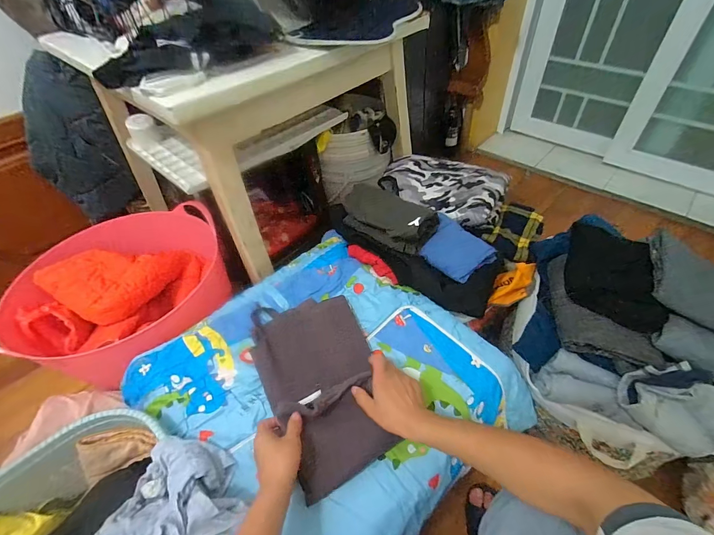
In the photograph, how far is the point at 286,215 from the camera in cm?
111.8

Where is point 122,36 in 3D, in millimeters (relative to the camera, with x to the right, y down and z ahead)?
(-497, -490, 754)

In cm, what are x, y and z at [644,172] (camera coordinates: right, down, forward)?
(128.8, -42.0, 147.7)

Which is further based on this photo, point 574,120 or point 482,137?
point 482,137

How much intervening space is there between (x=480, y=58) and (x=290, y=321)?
1320mm

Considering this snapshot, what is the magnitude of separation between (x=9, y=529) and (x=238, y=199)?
634 millimetres

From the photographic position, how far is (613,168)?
4.778ft

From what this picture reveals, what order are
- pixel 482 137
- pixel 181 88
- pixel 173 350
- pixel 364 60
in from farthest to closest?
pixel 482 137
pixel 364 60
pixel 173 350
pixel 181 88

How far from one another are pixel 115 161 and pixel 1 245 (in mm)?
486

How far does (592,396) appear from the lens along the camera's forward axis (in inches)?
22.26

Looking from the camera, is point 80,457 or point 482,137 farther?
point 482,137

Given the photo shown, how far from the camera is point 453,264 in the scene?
2.400ft

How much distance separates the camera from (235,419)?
0.561 m

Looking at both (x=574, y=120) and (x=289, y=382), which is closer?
(x=289, y=382)

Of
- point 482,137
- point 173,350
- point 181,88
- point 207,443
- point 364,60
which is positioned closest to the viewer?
point 207,443

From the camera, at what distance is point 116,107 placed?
39.31 inches

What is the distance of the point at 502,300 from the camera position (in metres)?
0.797

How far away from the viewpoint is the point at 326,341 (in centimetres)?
64.8

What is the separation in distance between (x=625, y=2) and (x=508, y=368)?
1468 mm

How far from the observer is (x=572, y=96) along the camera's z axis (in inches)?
58.54

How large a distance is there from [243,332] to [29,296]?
53.0 cm

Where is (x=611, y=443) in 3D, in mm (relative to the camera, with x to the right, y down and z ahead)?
(477, 330, 606)

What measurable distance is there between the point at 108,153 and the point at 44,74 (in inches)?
8.72
